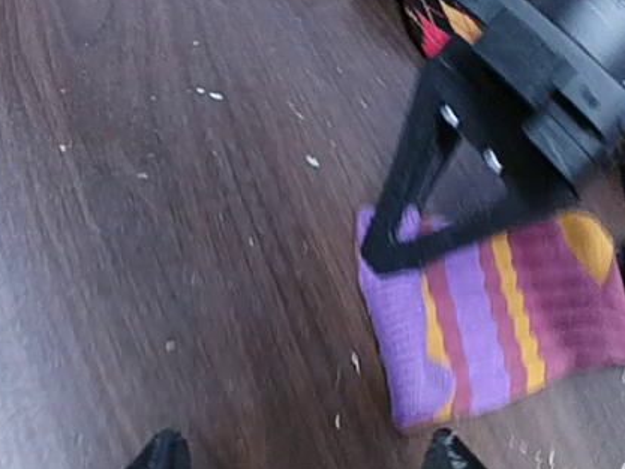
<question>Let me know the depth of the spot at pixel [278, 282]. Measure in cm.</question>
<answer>19 centimetres</answer>
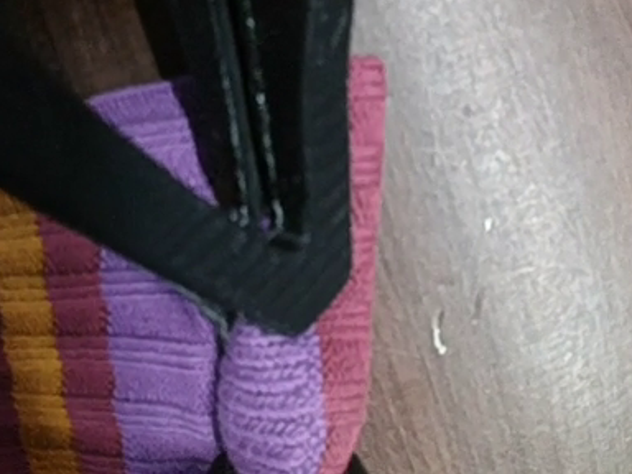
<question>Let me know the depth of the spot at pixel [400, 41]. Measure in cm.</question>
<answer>9 centimetres</answer>
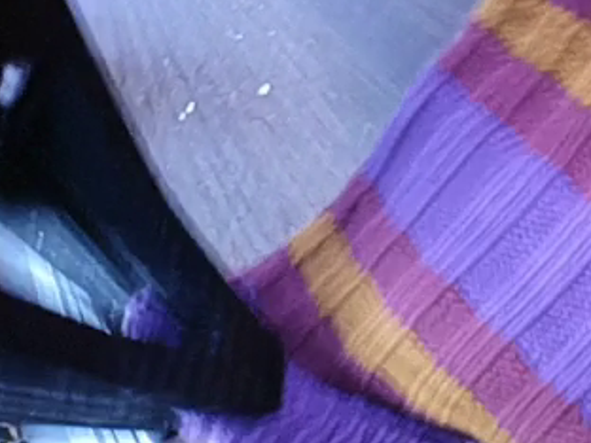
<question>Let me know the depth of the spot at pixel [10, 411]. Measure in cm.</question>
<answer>7 centimetres</answer>
